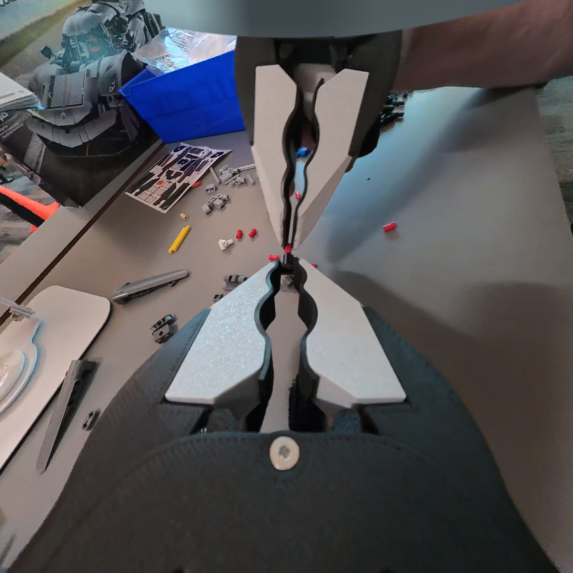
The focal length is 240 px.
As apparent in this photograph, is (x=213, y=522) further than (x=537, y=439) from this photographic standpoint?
No

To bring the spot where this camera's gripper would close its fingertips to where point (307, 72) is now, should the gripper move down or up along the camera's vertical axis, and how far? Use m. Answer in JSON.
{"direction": "up", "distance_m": 0.114}

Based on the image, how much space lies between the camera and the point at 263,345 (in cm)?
7.9

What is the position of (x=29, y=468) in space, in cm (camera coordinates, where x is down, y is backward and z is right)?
(14.9, -19.6, -21.0)

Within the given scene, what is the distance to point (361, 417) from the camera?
0.199ft

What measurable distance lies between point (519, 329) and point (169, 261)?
320 millimetres

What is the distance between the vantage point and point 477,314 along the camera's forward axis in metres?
0.157

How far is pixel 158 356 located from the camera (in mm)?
75

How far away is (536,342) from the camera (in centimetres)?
14.0

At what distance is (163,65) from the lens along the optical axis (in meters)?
0.408

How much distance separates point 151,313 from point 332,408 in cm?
23.8

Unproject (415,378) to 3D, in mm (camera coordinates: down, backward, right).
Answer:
(26, -68, 37)

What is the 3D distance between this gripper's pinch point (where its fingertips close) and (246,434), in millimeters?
111

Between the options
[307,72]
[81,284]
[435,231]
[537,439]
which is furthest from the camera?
[81,284]

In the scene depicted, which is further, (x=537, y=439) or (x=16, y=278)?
(x=16, y=278)

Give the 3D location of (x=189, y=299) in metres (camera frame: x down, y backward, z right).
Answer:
(0.013, -0.244, -0.099)

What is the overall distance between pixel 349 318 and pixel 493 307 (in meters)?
0.130

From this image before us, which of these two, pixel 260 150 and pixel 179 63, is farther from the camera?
pixel 179 63

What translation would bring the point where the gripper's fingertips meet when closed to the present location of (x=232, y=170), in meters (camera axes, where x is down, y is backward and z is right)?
(-0.152, -0.194, -0.078)

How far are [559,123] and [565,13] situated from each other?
1.594 meters

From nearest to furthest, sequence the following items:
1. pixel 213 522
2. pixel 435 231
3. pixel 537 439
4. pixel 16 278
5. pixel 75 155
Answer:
pixel 213 522, pixel 537 439, pixel 435 231, pixel 16 278, pixel 75 155

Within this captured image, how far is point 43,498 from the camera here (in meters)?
0.179

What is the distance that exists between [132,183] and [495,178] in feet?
1.754

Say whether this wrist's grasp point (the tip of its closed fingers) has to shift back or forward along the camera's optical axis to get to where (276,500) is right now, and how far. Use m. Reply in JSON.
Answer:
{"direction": "back", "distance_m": 0.109}

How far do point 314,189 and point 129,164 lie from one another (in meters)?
0.538

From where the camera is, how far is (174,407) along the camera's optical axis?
2.43 inches

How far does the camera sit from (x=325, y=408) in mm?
71
